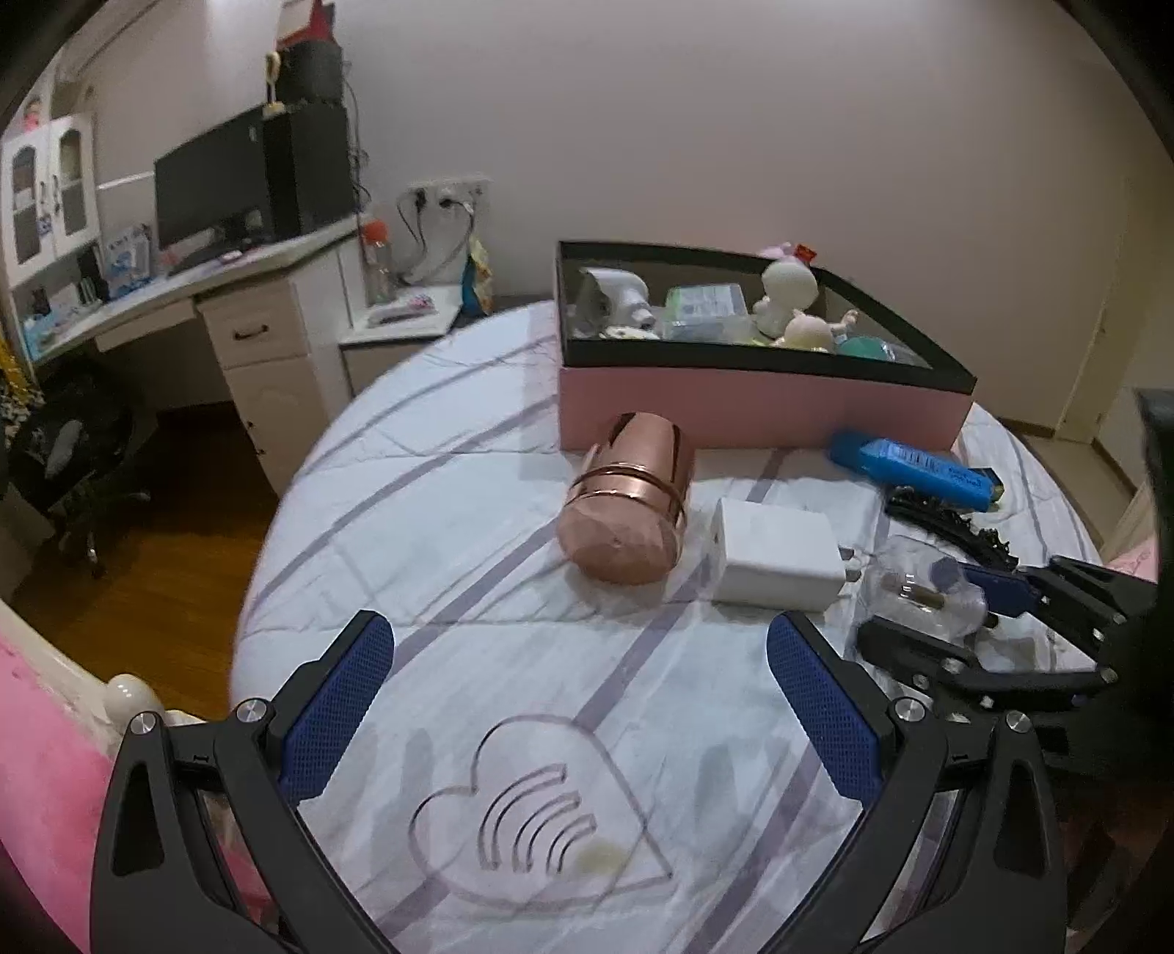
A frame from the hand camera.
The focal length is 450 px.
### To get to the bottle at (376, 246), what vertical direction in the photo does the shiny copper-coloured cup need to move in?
up

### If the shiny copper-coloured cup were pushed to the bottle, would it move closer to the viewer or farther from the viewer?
farther

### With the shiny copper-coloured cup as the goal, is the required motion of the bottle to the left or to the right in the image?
right

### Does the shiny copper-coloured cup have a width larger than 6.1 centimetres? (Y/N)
N

